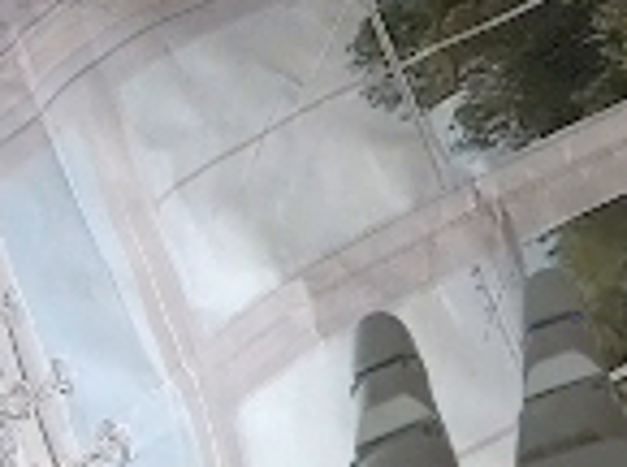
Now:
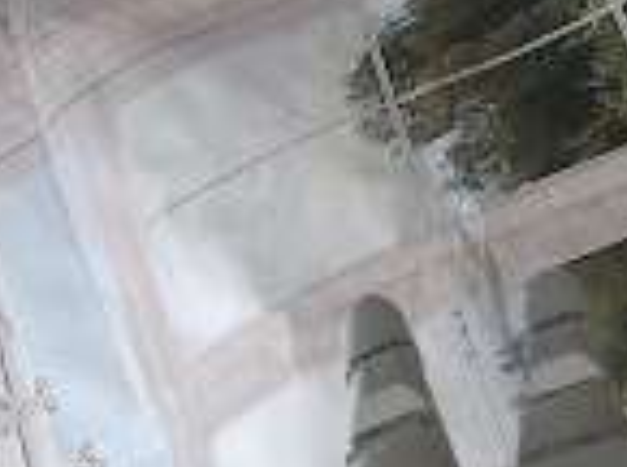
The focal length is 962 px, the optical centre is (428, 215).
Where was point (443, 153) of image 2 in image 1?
[451, 114]
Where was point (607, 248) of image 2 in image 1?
[617, 199]
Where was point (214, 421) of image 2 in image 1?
[237, 392]
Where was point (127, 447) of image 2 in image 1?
[149, 423]
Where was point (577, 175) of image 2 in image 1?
[585, 128]
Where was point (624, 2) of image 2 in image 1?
out of view
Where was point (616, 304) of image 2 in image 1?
out of view
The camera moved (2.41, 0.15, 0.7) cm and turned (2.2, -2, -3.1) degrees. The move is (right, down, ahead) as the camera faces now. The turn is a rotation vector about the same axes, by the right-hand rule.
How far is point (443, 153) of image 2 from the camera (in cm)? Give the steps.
In image 1: (451, 114)
Lens distortion: small, but non-square pixels can throw off triangulation
Depth ≈ 50.4 cm
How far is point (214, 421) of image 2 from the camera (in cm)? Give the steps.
In image 1: (237, 392)
Lens distortion: small, but non-square pixels can throw off triangulation
Depth ≈ 50.9 cm
